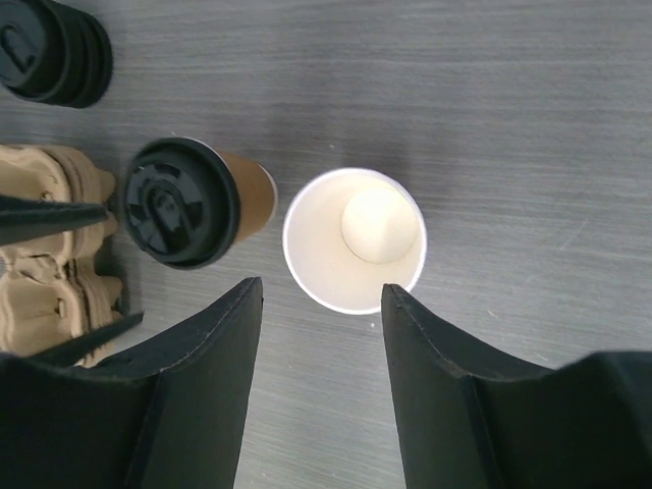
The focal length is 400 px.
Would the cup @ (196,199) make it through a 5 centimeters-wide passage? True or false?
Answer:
False
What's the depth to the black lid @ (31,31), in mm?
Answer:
320 millimeters
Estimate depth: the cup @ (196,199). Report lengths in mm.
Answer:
246 millimeters
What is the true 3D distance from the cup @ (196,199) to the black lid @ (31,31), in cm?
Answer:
22.7 centimeters
